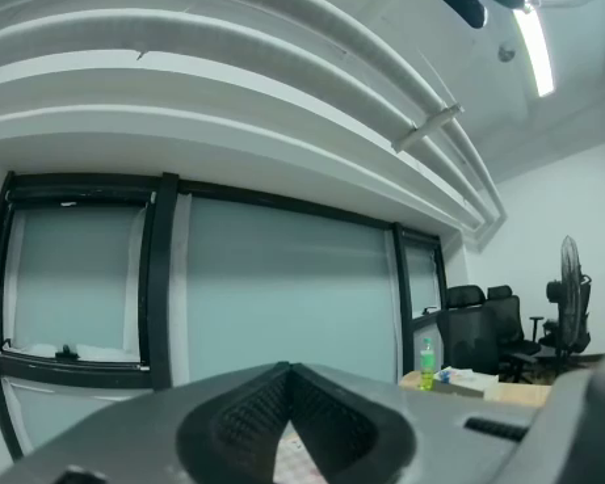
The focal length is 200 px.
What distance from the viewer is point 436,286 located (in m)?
2.04

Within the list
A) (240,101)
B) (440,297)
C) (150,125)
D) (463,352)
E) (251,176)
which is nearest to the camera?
(150,125)

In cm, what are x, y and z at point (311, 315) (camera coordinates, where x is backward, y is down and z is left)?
(-109.5, 42.6, -5.6)

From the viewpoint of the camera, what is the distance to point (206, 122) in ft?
2.32

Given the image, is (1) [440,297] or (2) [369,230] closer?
(2) [369,230]

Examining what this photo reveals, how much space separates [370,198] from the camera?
48.71 inches

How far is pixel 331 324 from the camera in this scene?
1150mm

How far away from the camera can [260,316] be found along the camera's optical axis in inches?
37.25

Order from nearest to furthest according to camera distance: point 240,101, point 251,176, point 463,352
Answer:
point 240,101
point 251,176
point 463,352

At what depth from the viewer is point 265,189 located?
1062 millimetres

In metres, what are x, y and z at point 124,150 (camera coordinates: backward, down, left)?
(-0.593, -0.387, 0.696)

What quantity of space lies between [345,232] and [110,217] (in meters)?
1.39

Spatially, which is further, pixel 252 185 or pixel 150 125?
pixel 252 185

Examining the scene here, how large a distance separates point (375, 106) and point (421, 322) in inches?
69.22

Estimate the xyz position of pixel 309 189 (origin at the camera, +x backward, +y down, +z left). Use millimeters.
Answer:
(-1093, -292, -37)

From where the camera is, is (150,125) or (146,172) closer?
(150,125)

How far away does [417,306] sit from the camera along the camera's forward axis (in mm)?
1727

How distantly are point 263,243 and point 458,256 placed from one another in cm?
221.2

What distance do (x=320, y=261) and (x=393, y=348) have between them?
992 mm

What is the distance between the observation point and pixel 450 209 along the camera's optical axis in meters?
1.90

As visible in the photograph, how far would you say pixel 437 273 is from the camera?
2085mm

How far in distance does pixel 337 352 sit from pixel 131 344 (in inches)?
44.07

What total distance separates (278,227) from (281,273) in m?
0.27
